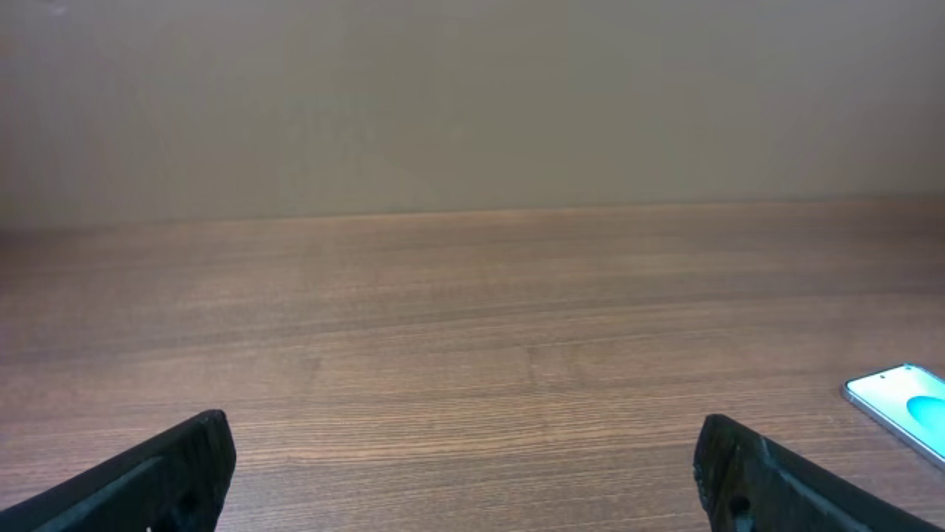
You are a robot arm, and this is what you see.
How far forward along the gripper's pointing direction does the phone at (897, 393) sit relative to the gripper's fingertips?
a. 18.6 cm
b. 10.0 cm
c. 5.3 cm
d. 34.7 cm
a
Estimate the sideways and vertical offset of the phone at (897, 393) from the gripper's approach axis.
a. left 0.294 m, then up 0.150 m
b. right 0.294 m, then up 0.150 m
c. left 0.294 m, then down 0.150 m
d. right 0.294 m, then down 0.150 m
d
